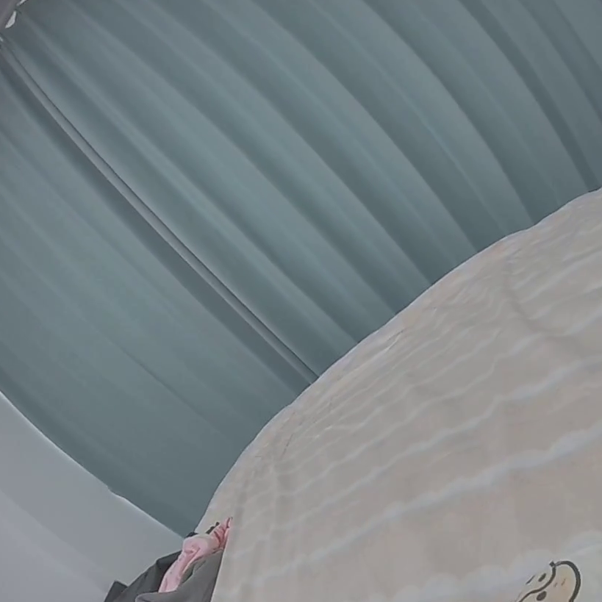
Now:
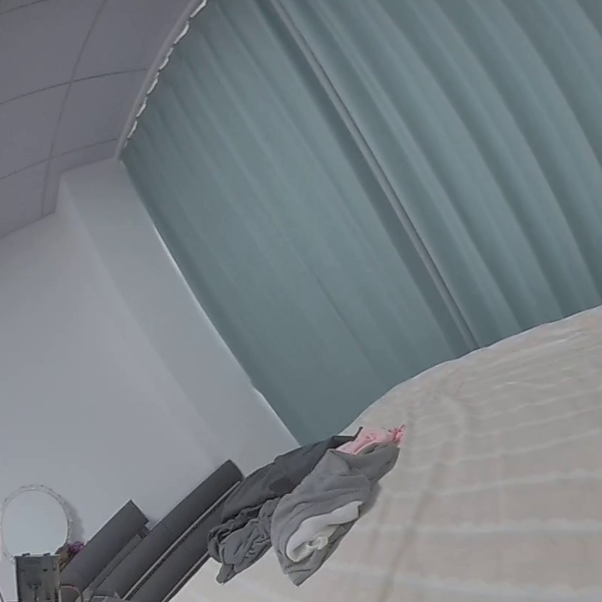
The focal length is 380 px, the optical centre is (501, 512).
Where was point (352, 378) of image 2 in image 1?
[206, 453]
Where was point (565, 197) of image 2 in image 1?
[362, 185]
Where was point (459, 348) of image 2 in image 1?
[296, 384]
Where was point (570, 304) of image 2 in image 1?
[401, 302]
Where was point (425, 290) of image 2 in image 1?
[244, 335]
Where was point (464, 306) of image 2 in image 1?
[290, 339]
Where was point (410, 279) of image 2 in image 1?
[225, 328]
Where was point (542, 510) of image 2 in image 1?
out of view
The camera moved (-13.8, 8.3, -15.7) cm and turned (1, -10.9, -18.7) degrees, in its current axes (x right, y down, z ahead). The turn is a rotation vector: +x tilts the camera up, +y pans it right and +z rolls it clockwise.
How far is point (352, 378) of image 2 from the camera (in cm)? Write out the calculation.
Same point in image 1: (206, 453)
Lens distortion: too large to triangulate
Estimated depth ≈ 199.7 cm
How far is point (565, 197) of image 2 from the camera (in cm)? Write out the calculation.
Same point in image 1: (362, 185)
Lens distortion: too large to triangulate
Estimated depth ≈ 110.0 cm
